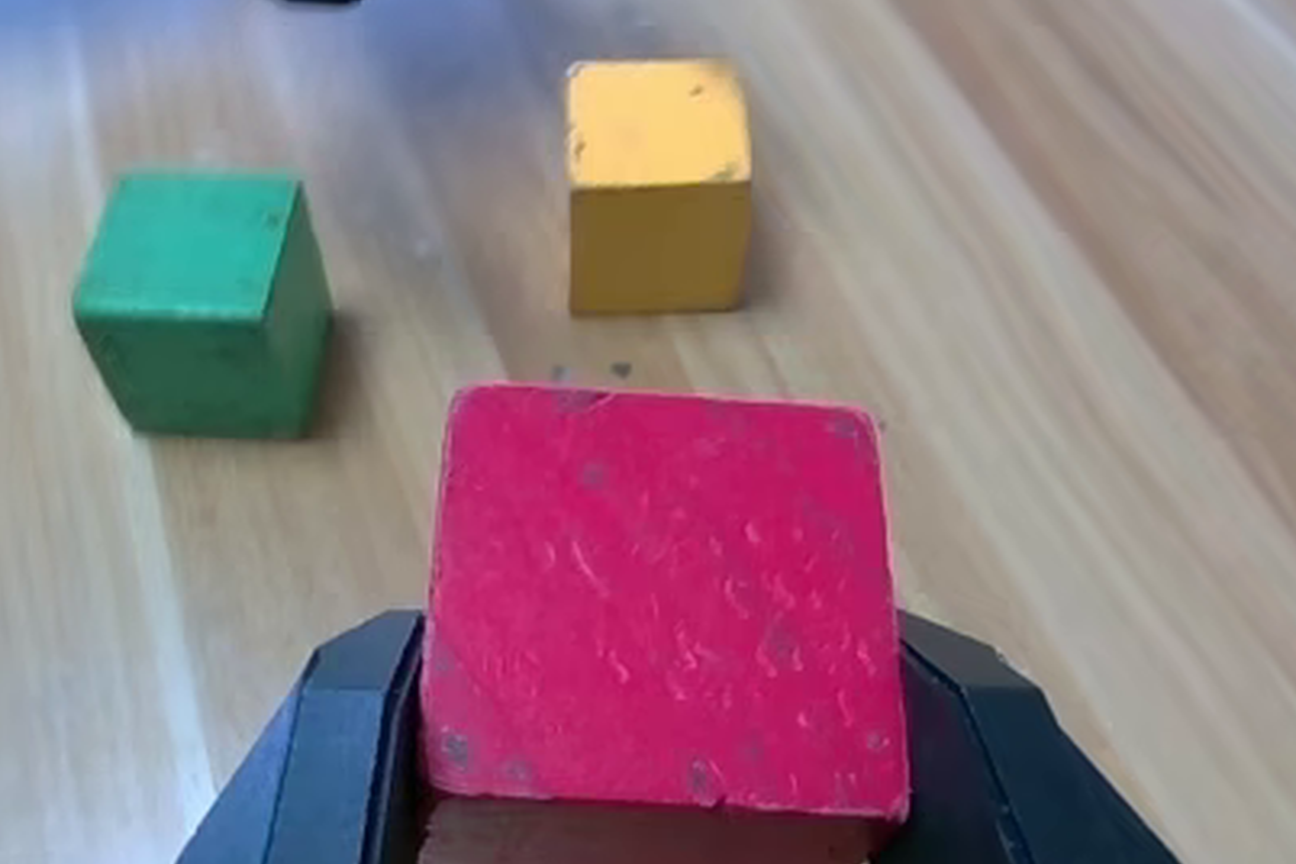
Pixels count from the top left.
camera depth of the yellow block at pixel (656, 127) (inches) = 10
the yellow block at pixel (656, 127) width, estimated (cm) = 4
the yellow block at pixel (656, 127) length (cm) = 5
